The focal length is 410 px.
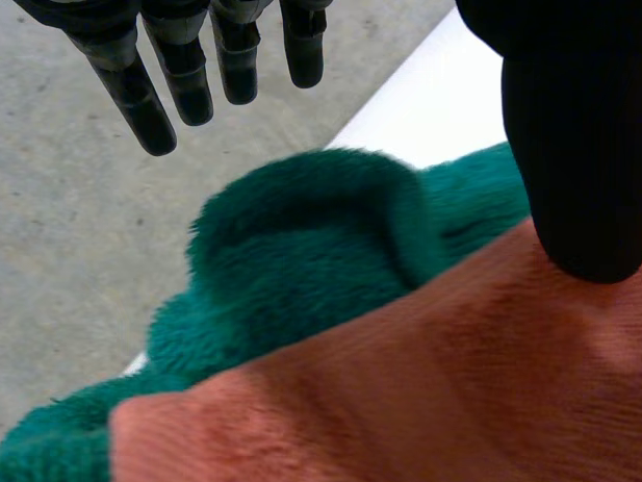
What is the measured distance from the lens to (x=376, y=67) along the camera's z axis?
595 millimetres

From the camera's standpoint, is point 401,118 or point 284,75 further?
point 284,75

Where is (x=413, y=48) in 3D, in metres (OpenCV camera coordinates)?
(0.142, -0.295, 0.625)

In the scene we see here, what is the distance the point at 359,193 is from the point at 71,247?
413 mm

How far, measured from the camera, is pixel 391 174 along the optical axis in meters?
0.121

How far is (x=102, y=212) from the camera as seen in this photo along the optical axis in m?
0.441

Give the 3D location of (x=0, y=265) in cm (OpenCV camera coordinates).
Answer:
(-32.0, 2.5, 40.2)

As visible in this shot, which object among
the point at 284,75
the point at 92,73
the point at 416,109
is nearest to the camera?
the point at 416,109

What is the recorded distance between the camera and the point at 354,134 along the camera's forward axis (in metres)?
0.479

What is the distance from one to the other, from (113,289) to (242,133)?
0.780 ft

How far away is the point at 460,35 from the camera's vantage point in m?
0.456

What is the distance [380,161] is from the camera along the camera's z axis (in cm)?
12.2

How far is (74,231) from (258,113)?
25.3 cm

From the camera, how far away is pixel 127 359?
1.487 ft

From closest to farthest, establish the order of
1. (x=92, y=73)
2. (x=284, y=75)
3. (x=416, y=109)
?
(x=416, y=109), (x=92, y=73), (x=284, y=75)

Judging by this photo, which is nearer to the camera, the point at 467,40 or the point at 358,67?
the point at 467,40

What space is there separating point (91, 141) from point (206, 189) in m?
0.131

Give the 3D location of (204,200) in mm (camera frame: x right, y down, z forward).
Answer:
(-140, -49, 489)

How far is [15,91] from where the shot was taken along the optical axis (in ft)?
1.329

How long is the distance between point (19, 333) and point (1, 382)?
1.97 inches

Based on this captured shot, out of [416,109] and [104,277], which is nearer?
[416,109]

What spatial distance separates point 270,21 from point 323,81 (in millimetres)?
100

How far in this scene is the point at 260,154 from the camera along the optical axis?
1.704ft
